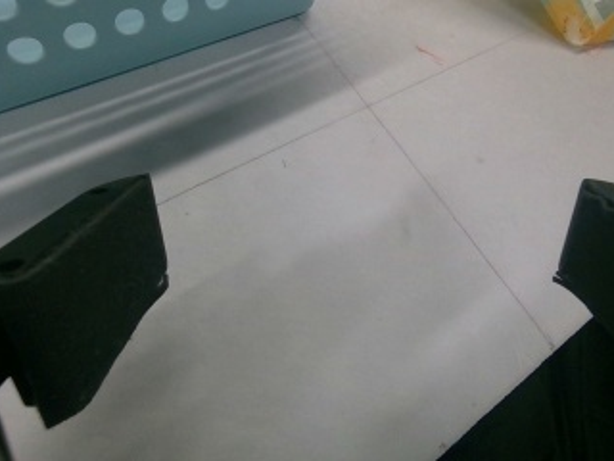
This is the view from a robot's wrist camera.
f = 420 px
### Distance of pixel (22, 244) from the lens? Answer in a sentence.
The distance between the lens and pixel (22, 244) is 2.5in.

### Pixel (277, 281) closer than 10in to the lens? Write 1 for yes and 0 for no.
1

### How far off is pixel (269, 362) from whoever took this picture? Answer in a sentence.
From the viewpoint of this photo, pixel (269, 362) is 4.8in away.

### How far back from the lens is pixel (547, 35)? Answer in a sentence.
Seen from the camera, pixel (547, 35) lies at a depth of 7.5in.

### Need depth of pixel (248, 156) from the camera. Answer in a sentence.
The depth at pixel (248, 156) is 5.8in.

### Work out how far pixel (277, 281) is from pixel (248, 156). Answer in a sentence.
The vector from pixel (277, 281) to pixel (248, 156) has a length of 1.8in.

